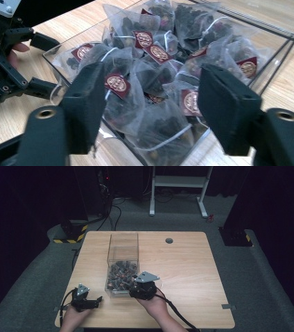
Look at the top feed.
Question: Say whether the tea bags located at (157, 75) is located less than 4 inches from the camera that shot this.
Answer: No

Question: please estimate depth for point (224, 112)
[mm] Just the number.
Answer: 83

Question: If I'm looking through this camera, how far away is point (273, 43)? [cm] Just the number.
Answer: 17.3

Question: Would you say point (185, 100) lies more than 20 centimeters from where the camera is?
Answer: No

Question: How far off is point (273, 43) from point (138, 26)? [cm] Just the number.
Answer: 11.6

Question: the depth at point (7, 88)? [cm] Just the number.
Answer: 20.6

